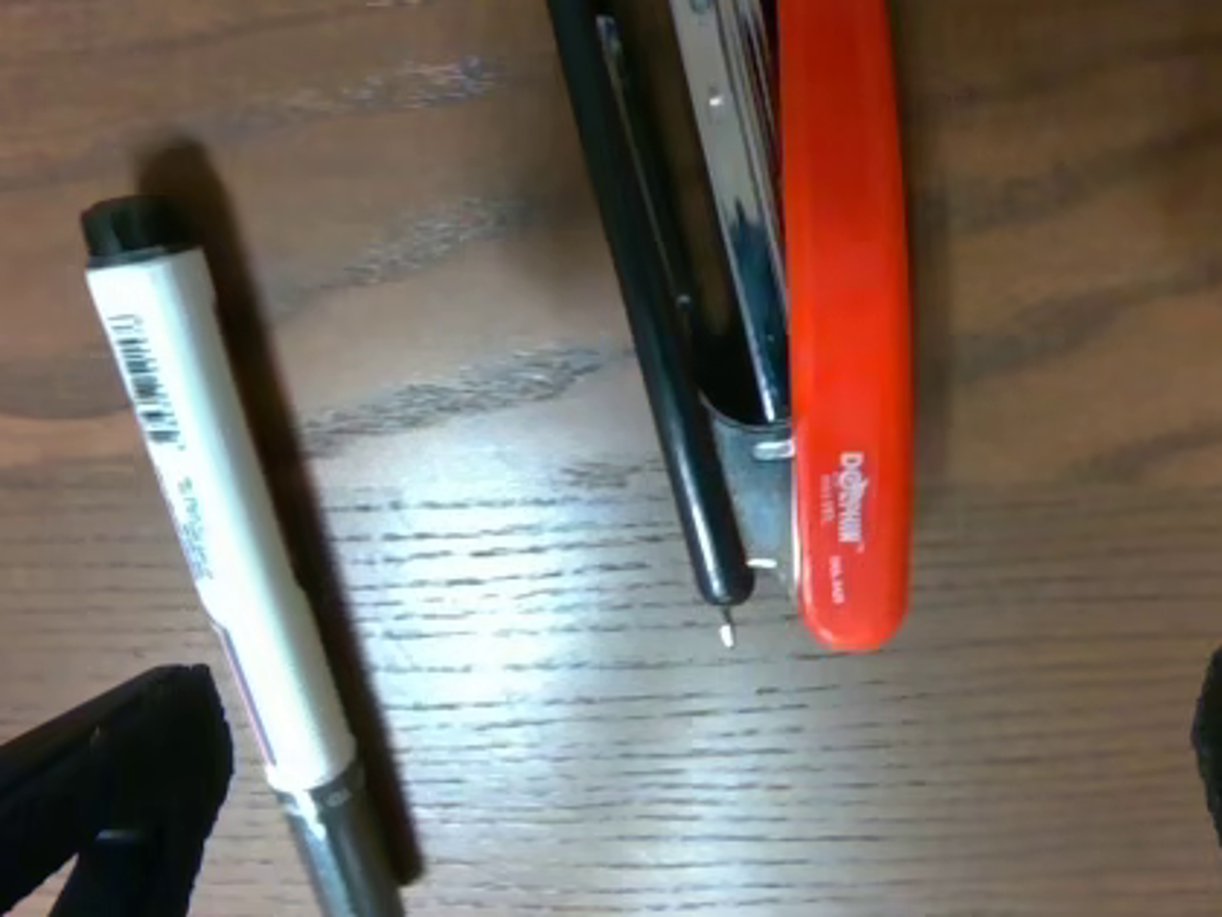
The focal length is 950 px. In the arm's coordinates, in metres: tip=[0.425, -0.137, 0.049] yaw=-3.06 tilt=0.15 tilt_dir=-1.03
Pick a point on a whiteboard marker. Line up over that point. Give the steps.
Whiteboard marker: at (146, 272)
Where the gripper would land: (703, 556)
Offset right in the picture ≈ -0.080 m
Offset up in the picture ≈ 0.038 m
Picture right, in the arm's axes = (cos(yaw), sin(yaw)) = (cos(-3.06), sin(-3.06)) = (-0.997, -0.082)
Picture up, in the arm's axes = (-sin(yaw), cos(yaw)) = (0.082, -0.997)
Move = offset right × picture right + offset up × picture up = -0.080 × (-0.997, -0.082) + 0.038 × (0.082, -0.997) = (0.083, -0.031) m
Goal = tip + move = (0.425, -0.137) + (0.083, -0.031) = (0.508, -0.168) m
Distance to move = √(0.083² + (-0.031)²) = 0.089 m
Lined up already (within 0.02 m)? 0.089 ≥ 0.02, so no
